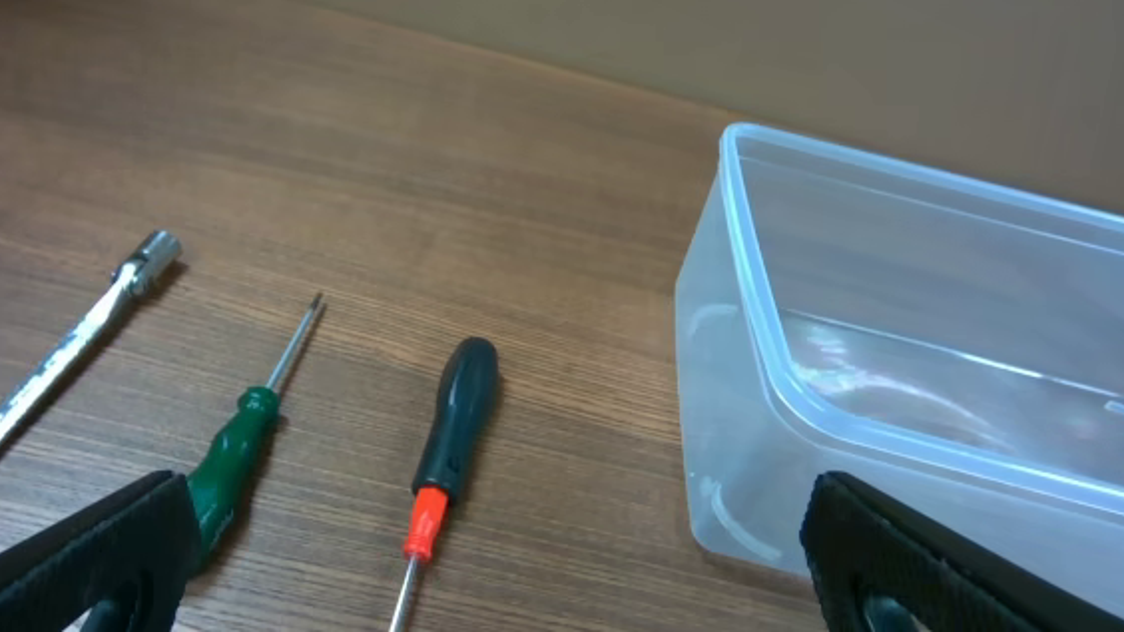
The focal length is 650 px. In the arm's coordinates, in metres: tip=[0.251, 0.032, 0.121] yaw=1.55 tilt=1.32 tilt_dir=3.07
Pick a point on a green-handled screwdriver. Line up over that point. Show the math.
Green-handled screwdriver: pixel (218, 479)
Going straight down, the gripper lands: below the image
Error right in the image ≈ -0.075 m
Error up in the image ≈ 0.070 m
Image right, in the arm's axes = (cos(yaw), sin(yaw)) = (cos(1.55), sin(1.55)) = (0.021, 1.000)
Image up, in the arm's axes = (-sin(yaw), cos(yaw)) = (-1.000, 0.021)
Move = error right × image right + error up × image up = -0.075 × (0.021, 1.000) + 0.070 × (-1.000, 0.021) = (-0.072, -0.074) m
Target = tip + move = (0.251, 0.032) + (-0.072, -0.074) = (0.179, -0.042) m
Length of the move = √((-0.072)² + (-0.074)²) = 0.103 m
Lined up before the move (within 0.02 m)? 0.103 ≥ 0.02, so no
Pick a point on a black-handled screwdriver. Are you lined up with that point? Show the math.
Black-handled screwdriver: pixel (471, 373)
Going straight down, the gripper lands: below the image
Error right in the image ≈ 0.008 m
Error up in the image ≈ 0.128 m
Image right, in the arm's axes = (cos(yaw), sin(yaw)) = (cos(1.55), sin(1.55)) = (0.021, 1.000)
Image up, in the arm's axes = (-sin(yaw), cos(yaw)) = (-1.000, 0.021)
Move = error right × image right + error up × image up = 0.008 × (0.021, 1.000) + 0.128 × (-1.000, 0.021) = (-0.128, 0.011) m
Target = tip + move = (0.251, 0.032) + (-0.128, 0.011) = (0.123, 0.043) m
Length of the move = √((-0.128)² + 0.011²) = 0.128 m
Lined up (within 0.02 m)? 0.128 ≥ 0.02, so no
